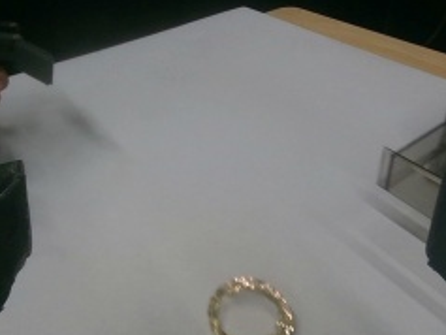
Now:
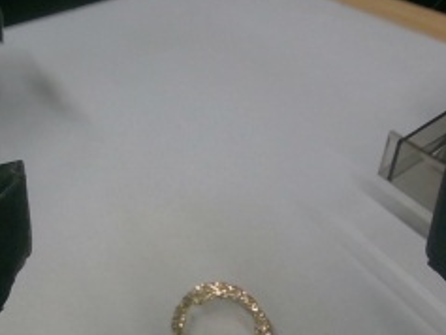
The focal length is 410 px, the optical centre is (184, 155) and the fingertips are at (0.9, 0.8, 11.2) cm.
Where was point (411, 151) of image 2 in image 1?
[404, 164]
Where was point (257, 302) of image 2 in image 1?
[280, 292]
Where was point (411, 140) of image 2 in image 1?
[403, 154]
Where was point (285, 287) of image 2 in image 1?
[302, 280]
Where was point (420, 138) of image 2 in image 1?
[411, 153]
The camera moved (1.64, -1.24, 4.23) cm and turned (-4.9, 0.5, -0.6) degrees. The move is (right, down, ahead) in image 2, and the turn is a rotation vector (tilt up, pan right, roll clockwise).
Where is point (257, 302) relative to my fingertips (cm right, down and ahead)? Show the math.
Same point in image 1: (280, 292)
Lens distortion: small
With the camera's turn undone = (280, 292) rotated by (4.9, -0.5, 0.6) degrees = (273, 255)
Disparity in y = 255 - 302 = -47 px
Pixels from centre = 255 - 155 = 100 px
Depth = (focal length * move down - pixels from centre * move ahead) / disparity = (410 * (-1.24) - 100 * 4.23) / (-47) = (-508.4 - 423) / (-47) = -931.4 / (-47) = 19.8 cm
Right of the camera = (x - centre x) * depth / focal length = (257 - 184) * 19.8 / 410 = 3.5 cm
Down from the camera = (y - centre y) * depth / focal length = (302 - 155) * 19.8 / 410 = 7.1 cm
From the fingertips = (right, down, depth) - fingertips = (3.5, 7.1, 19.8) - (0.9, 0.8, 11.2) = (2.6, 6.3, 8.6) cm
Between the fingers? no
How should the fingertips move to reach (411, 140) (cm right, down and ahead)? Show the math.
Same point in image 1: (403, 154)
Lens distortion: small
With the camera's turn undone = (403, 154) rotated by (4.9, -0.5, 0.6) degrees = (399, 121)
Disparity in y = 121 - 140 = -19 px
Pixels from centre = 121 - 155 = -34 px
Depth = (focal length * move down - pixels from centre * move ahead) / disparity = (410 * (-1.24) - (-34) * 4.23) / (-19) = (-508.4 - (-143.82)) / (-19) = -364.58 / (-19) = 19.2 cm
Right of the camera = (x - centre x) * depth / focal length = (411 - 184) * 19.2 / 410 = 10.6 cm
Down from the camera = (y - centre y) * depth / focal length = (140 - 155) * 19.2 / 410 = -0.7 cm
From the fingertips = (right, down, depth) - fingertips = (10.6, -0.7, 19.2) - (0.9, 0.8, 11.2) = (9.7, -1.5, 8.0) cm
Between the fingers? no
